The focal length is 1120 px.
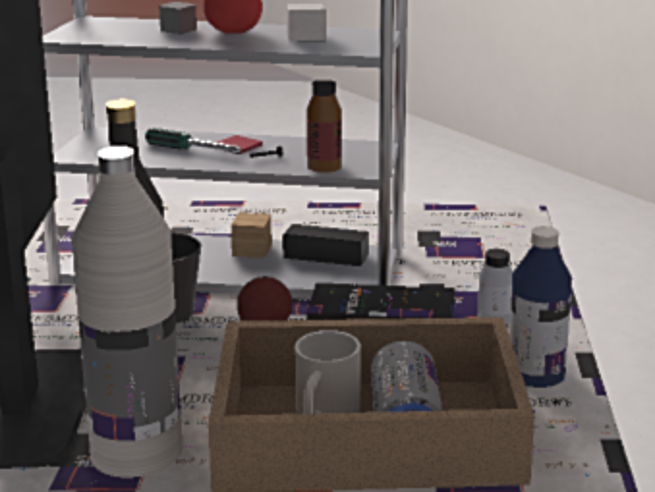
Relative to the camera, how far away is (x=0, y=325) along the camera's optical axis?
114.9 centimetres

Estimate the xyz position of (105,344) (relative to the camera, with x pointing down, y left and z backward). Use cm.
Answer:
(8.8, 20.0, -104.7)

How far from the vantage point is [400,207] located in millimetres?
1528

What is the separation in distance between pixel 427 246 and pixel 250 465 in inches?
23.92

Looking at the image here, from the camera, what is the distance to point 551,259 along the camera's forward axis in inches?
46.83

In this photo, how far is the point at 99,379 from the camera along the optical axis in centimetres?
106.5

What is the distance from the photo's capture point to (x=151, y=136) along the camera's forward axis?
4.845ft

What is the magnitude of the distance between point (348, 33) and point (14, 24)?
41.0 centimetres

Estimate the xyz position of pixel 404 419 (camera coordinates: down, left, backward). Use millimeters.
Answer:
(160, -72, -1043)

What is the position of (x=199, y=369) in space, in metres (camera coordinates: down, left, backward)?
(0.138, 0.142, -1.285)

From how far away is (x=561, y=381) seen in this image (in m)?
1.242

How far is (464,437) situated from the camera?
1.051 m

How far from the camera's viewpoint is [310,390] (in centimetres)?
110.9

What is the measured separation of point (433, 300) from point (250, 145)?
32.1 cm

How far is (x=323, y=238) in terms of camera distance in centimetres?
149.8
